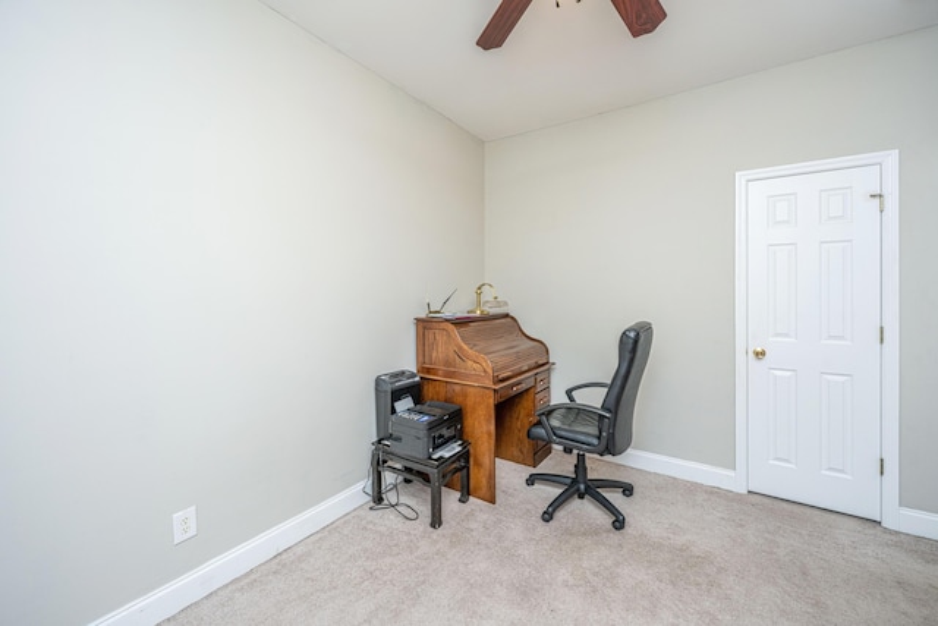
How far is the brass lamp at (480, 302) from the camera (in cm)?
331.8
